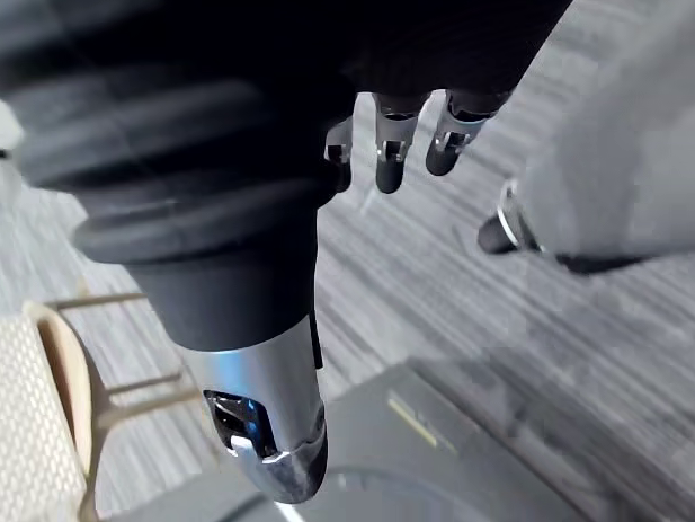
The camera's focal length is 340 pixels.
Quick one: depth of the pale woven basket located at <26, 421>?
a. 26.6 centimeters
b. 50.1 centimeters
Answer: b
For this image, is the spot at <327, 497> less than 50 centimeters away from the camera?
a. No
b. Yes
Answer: b
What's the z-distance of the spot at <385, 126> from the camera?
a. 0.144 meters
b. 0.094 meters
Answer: a
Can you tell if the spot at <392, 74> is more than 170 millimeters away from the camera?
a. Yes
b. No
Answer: b
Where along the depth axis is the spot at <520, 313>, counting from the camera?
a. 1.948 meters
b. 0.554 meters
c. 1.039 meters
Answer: b
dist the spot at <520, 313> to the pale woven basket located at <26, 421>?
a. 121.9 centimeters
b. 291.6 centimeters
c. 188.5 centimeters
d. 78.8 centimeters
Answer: d
